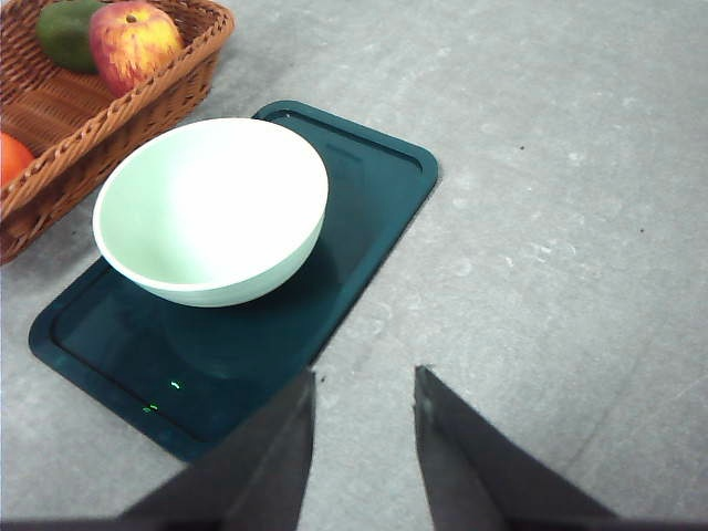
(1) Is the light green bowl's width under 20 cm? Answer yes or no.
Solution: Yes.
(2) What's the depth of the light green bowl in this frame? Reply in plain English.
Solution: The distance from the camera to the light green bowl comes out to 34.1 cm.
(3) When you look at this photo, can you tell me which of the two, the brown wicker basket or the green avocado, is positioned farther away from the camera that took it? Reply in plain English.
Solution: Of the brown wicker basket and the green avocado, the more remote from the camera is the green avocado.
